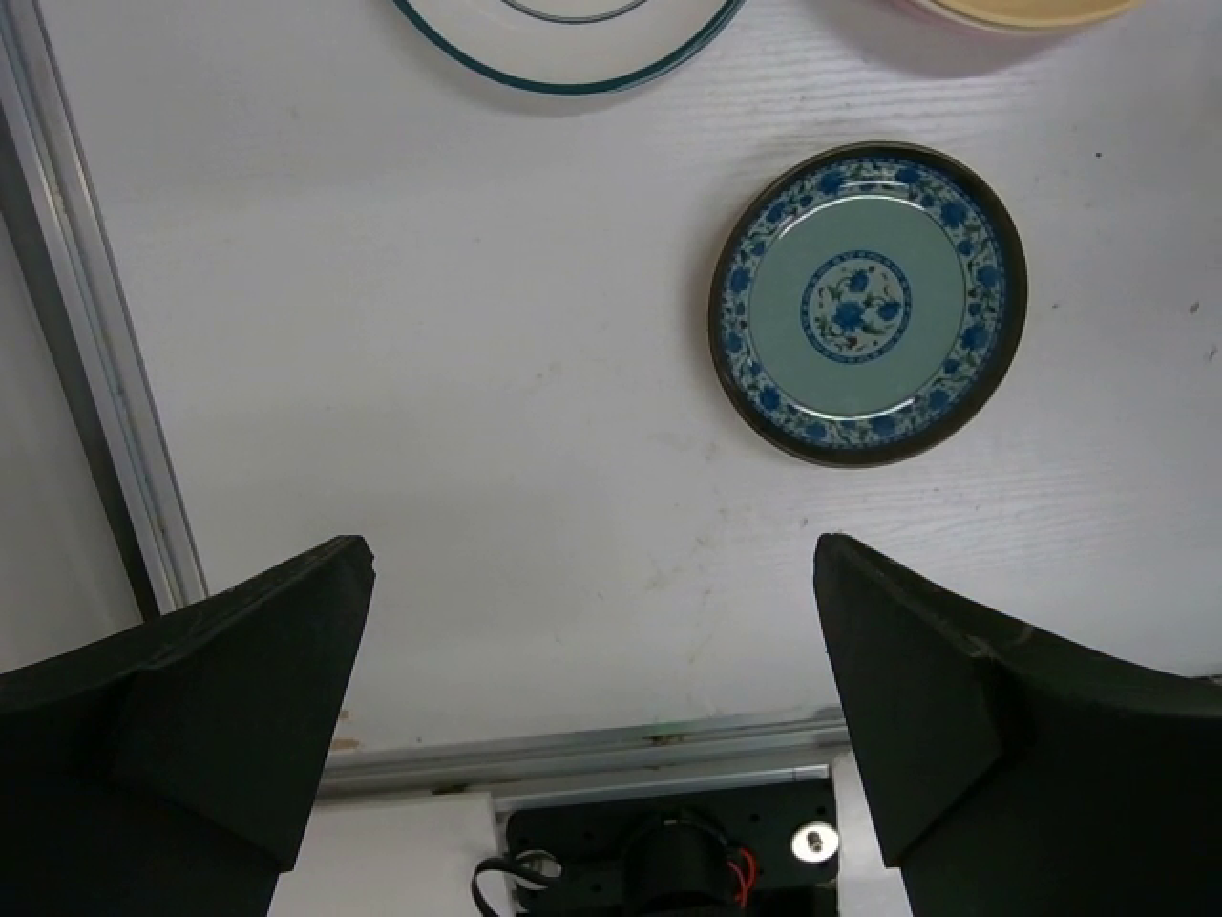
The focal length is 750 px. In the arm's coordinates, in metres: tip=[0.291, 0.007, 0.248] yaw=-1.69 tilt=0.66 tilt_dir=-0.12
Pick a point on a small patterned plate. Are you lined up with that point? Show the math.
Small patterned plate: pixel (867, 304)
Where the gripper would land, going straight down: (605, 392)
Error right in the image ≈ 0.128 m
Error up in the image ≈ 0.043 m
Image right, in the arm's axes = (cos(yaw), sin(yaw)) = (cos(-1.69), sin(-1.69)) = (-0.119, -0.993)
Image up, in the arm's axes = (-sin(yaw), cos(yaw)) = (0.993, -0.119)
Move = error right × image right + error up × image up = 0.128 × (-0.119, -0.993) + 0.043 × (0.993, -0.119) = (0.027, -0.132) m
New position = tip + move = (0.291, 0.007) + (0.027, -0.132) = (0.318, -0.125) m
Length of the move = √(0.027² + (-0.132)²) = 0.135 m
Lined up (within 0.02 m)? 0.135 ≥ 0.02, so no
